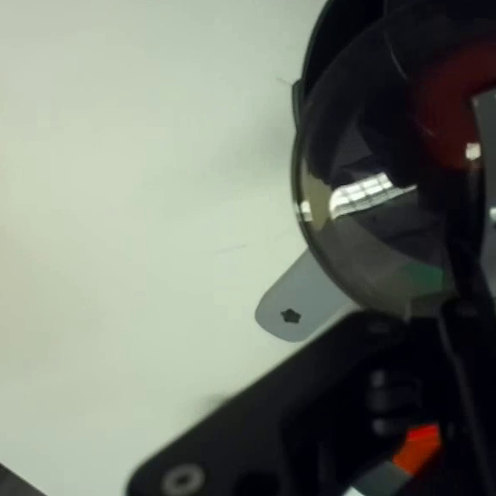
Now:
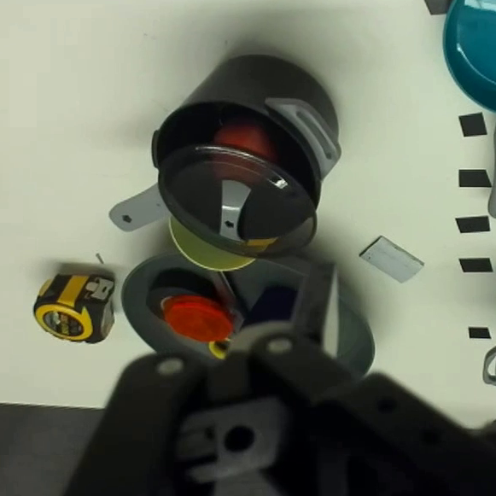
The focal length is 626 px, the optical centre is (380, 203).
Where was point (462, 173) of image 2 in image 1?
out of view
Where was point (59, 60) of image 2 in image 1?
[112, 58]
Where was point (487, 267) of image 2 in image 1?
out of view
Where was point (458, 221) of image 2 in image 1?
out of view
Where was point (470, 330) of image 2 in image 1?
out of view
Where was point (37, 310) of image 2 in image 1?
hidden
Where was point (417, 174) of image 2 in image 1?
out of view
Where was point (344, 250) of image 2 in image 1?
out of view
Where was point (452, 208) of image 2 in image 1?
out of view
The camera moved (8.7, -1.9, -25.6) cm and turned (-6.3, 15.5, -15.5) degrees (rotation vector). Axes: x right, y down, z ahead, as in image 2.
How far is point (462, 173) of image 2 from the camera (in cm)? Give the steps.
Match in image 1: out of view, so can't triangulate
Depth by eye ~ 50.3 cm
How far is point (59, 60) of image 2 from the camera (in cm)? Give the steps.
Match in image 1: (112, 58)
Lens distortion: small
Without the rotation = (112, 58) rotated by (6.3, -15.5, 15.5) degrees = (-63, -156)
Shift in y = -156 - 60 = -216 px
Pixels from centre = -156 - 203 = -359 px
Depth = (focal length * move down - pixels from centre * move ahead) / shift = (626 * (-1.9) - (-359) * (-25.6)) / (-216) = (-1189.4 - 9190.4) / (-216) = -10379.8 / (-216) = 48.1 cm
